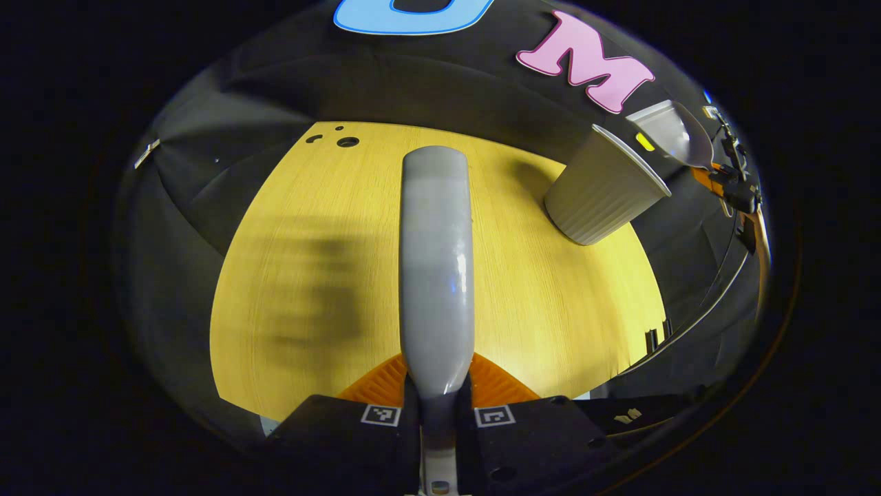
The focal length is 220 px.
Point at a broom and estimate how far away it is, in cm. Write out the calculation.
Location: (436, 262)
Edges: (400, 321), (473, 320)
Span in pixels = √((473 − 400)² + (321 − 320)²) = 73 px
True span ≈ 3.8 cm
Depth = focal length × true span ÷ span in pixels = 220 × 3.8 ÷ 73 = 11.5 cm
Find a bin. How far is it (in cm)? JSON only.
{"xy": [601, 196], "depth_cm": 31.9}
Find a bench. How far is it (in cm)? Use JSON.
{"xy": [296, 276], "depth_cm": 25.6}
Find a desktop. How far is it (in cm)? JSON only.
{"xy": [550, 311], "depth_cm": 32.3}
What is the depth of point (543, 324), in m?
0.307
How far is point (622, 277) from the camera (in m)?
0.423
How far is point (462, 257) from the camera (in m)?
0.116
